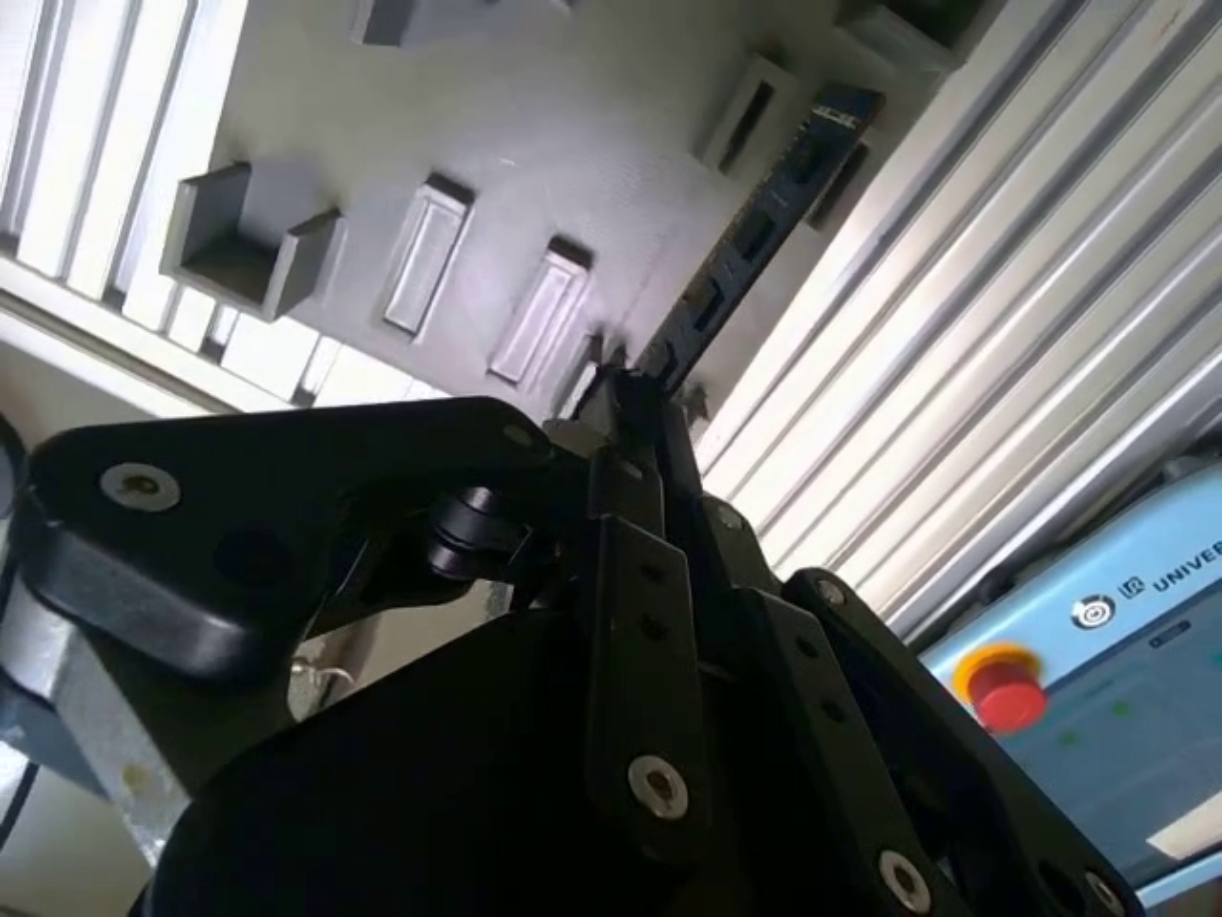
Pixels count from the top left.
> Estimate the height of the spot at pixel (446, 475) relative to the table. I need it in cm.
19.3
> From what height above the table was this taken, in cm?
27.6
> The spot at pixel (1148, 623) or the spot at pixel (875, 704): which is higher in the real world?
spot at pixel (875, 704)
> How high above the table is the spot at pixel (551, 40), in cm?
0.0
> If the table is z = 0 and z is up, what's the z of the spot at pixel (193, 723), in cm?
23.2
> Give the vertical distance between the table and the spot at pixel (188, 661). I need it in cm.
22.8
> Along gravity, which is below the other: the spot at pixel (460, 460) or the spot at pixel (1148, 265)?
spot at pixel (1148, 265)
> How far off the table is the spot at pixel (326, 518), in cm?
20.9
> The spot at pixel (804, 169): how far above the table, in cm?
12.4
